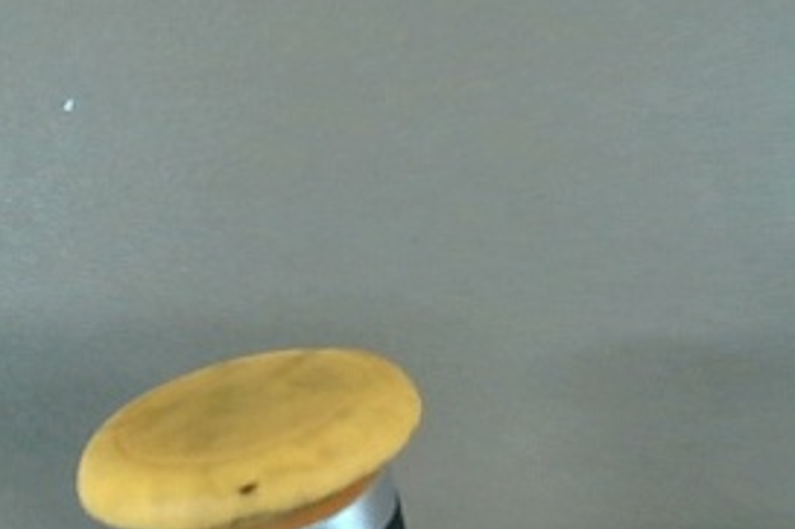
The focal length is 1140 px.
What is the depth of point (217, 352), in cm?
24.0
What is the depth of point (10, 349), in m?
0.243
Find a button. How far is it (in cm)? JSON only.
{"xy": [249, 445], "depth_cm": 13.0}
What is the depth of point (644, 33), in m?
0.232
